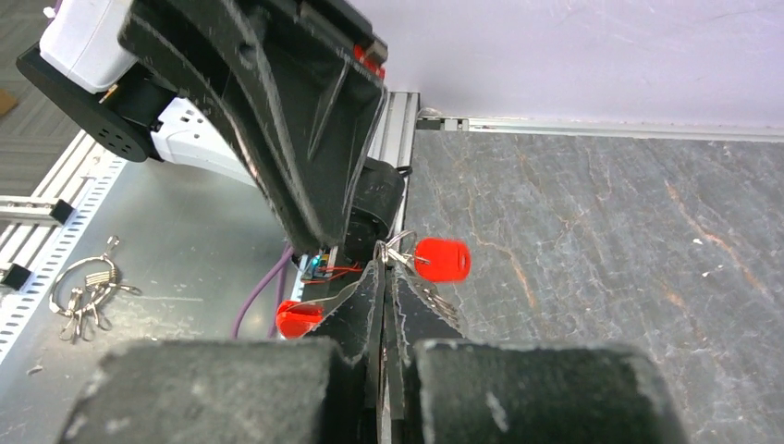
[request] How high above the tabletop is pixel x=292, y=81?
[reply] 357 mm
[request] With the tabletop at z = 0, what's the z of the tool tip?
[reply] 329 mm
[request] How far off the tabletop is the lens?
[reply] 463 mm
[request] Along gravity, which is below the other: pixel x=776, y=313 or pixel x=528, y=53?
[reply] Pixel x=776, y=313
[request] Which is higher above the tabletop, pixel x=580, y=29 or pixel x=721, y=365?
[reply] Pixel x=580, y=29
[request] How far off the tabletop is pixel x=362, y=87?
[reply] 345 mm
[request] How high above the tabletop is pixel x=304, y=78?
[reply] 355 mm
